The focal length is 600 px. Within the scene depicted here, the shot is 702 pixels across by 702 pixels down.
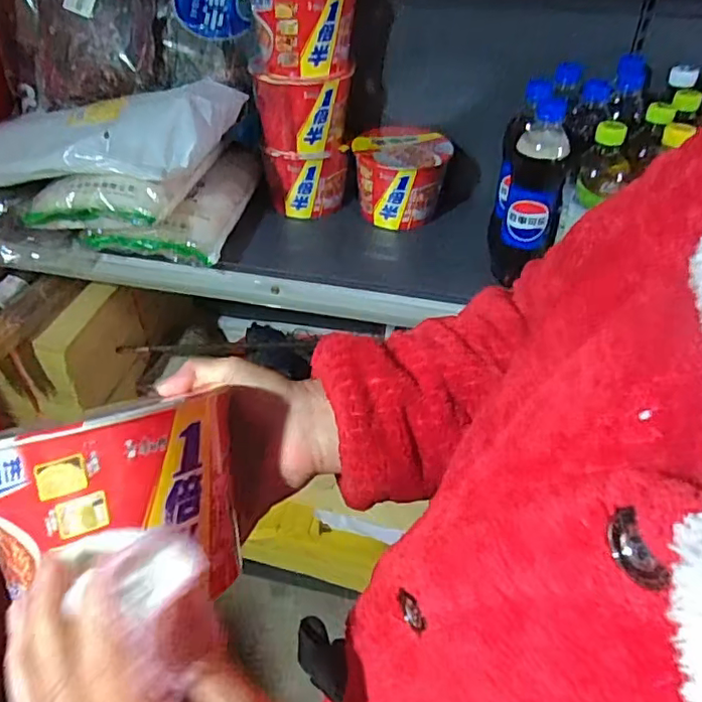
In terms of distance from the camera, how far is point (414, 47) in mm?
839

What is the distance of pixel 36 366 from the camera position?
875mm

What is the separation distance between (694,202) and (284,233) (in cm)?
73.6

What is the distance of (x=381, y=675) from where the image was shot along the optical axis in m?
0.27

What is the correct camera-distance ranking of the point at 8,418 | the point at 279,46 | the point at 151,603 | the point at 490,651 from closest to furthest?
the point at 490,651, the point at 151,603, the point at 279,46, the point at 8,418

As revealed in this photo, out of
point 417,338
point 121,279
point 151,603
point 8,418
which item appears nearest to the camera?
point 151,603

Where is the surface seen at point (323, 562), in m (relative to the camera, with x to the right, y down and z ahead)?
(-0.047, 0.358, 1.053)

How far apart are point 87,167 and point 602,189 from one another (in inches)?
24.61

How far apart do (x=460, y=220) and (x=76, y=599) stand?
0.80 meters

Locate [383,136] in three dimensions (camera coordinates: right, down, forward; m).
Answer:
(0.049, -0.325, 0.895)

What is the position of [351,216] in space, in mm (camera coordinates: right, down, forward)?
(0, -212, 934)

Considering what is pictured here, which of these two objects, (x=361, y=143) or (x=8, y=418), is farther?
(x=8, y=418)

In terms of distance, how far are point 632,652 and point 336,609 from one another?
1.20 m

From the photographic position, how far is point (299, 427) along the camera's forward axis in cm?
36.9

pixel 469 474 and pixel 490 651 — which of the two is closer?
pixel 490 651

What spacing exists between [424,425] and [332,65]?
61.3 cm

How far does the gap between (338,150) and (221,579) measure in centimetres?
68.2

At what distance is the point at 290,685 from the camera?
46.39 inches

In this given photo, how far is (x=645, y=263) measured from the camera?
0.24 m

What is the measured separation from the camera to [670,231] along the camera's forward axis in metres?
0.23

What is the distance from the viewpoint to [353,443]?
0.35m

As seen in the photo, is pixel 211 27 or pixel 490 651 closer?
pixel 490 651

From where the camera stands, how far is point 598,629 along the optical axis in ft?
0.57
